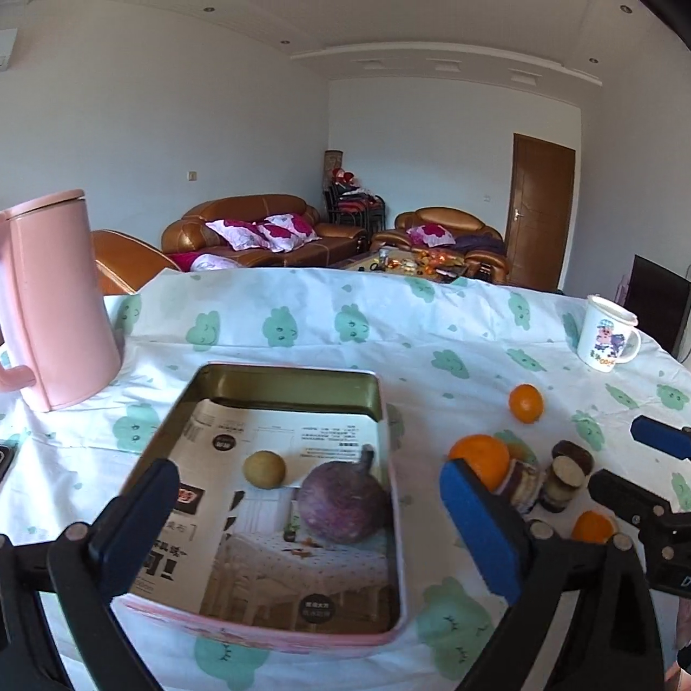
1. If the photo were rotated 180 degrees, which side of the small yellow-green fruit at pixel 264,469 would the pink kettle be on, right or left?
right
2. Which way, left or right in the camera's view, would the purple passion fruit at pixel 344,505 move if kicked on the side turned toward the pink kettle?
right
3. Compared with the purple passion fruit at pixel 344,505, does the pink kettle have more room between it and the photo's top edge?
no
